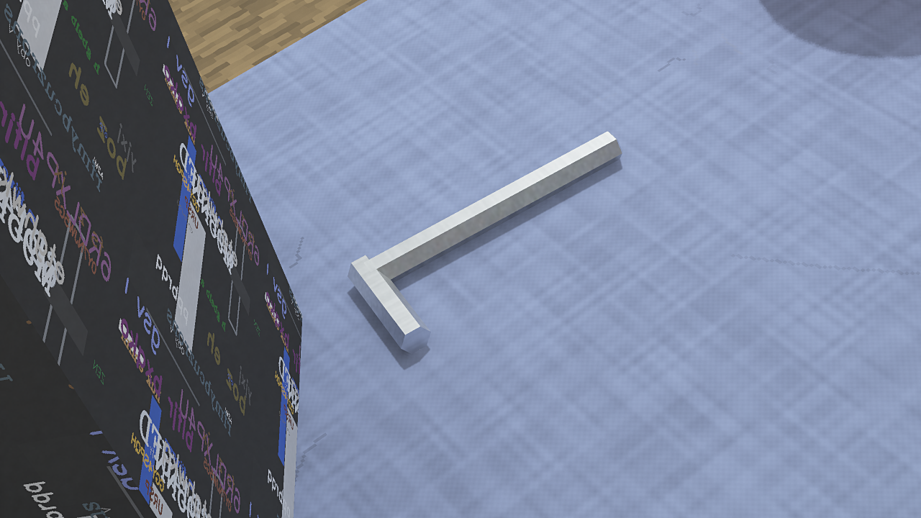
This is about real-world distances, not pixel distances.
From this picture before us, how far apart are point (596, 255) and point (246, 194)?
0.075m

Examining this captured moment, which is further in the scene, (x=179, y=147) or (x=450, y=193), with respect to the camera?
(x=450, y=193)

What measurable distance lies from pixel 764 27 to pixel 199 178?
0.516 ft

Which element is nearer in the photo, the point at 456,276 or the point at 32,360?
the point at 32,360

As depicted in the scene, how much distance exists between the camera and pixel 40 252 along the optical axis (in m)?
0.163

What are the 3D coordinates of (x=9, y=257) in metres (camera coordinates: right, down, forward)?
(-0.051, 0.000, 0.154)

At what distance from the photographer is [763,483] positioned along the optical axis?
0.794 ft

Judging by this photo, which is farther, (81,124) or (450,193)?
(450,193)

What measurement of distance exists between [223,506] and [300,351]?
0.072 metres

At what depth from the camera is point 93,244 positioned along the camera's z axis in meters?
0.180

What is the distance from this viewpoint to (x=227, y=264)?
242mm

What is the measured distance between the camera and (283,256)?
30.7cm

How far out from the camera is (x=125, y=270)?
0.190 meters

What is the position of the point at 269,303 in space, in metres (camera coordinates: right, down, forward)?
(-0.037, 0.009, 0.266)

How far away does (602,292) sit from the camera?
0.921ft

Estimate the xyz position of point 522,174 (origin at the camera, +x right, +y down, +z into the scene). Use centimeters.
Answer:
(1.4, -1.9, 31.0)

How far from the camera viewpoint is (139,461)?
0.600ft

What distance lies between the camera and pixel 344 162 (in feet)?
1.067

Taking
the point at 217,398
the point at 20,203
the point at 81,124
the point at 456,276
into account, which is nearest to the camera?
the point at 20,203

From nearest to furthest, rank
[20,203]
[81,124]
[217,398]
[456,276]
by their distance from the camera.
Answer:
[20,203] < [81,124] < [217,398] < [456,276]

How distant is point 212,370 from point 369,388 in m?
0.058

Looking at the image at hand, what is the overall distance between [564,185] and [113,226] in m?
0.134

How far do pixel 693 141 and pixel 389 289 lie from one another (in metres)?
0.078
